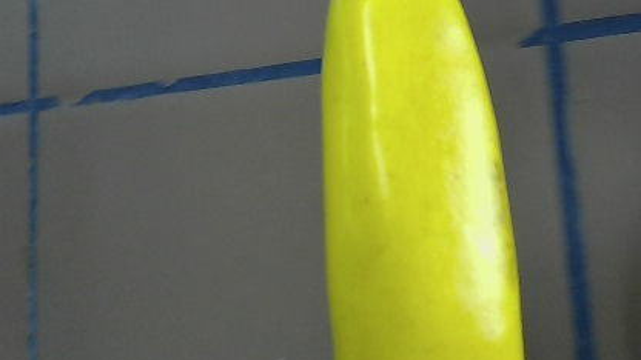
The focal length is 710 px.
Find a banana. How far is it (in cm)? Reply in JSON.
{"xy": [419, 233], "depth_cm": 12.2}
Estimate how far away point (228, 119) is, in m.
0.474
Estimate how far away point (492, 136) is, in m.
0.139
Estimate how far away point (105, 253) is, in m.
0.506
